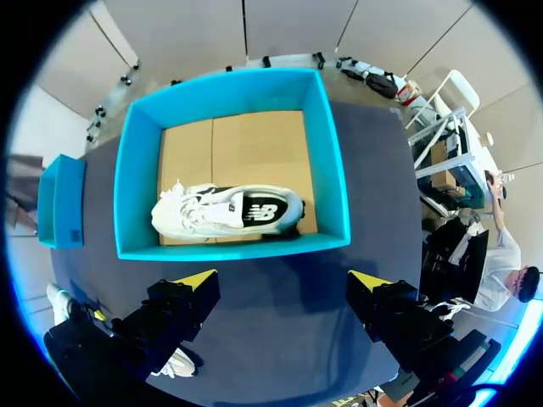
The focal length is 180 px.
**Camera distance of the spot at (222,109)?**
13.2 inches

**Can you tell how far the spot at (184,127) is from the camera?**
13.9 inches

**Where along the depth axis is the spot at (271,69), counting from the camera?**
9.4 inches

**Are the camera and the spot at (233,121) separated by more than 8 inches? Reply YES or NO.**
YES

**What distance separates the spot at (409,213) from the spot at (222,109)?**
20.7 inches

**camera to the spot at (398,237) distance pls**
15.0 inches

